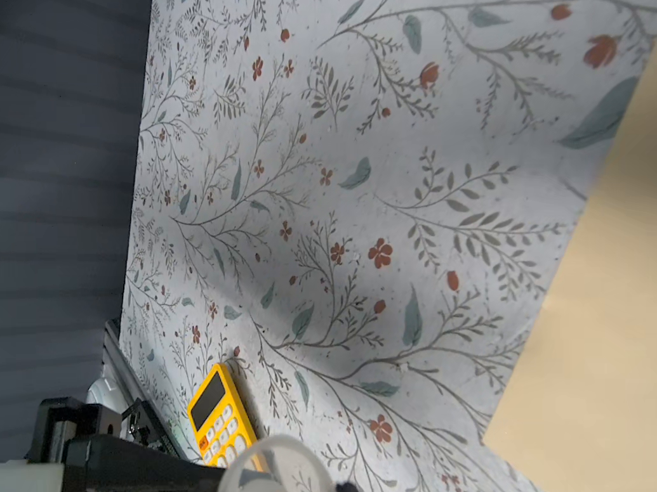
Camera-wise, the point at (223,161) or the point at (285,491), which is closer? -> point at (285,491)
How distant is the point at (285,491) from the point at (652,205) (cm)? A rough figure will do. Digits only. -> 16
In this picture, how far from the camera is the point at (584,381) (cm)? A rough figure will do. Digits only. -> 18
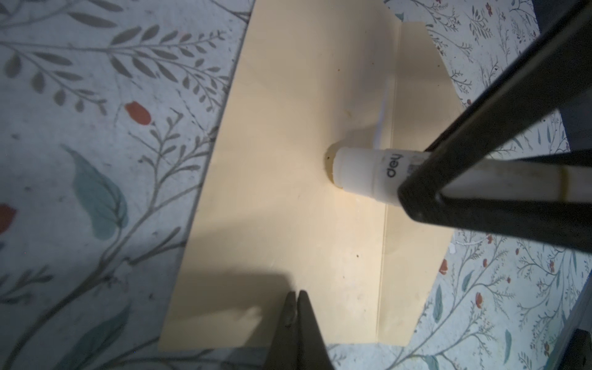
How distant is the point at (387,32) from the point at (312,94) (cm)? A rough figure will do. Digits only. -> 9
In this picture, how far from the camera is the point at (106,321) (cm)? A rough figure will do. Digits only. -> 7
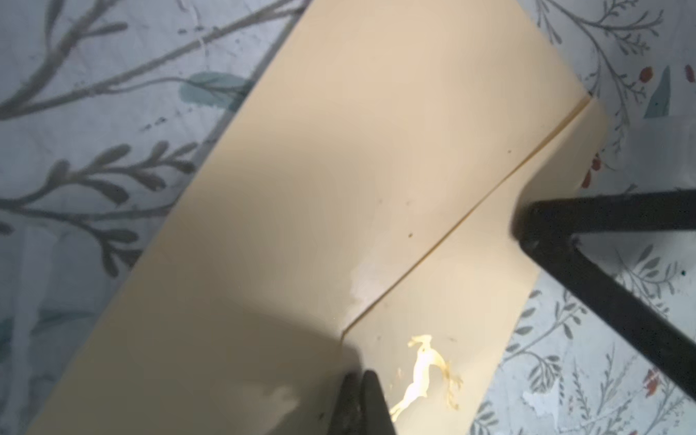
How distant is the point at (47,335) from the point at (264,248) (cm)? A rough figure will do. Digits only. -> 5
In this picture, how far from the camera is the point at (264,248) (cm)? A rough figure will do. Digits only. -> 9
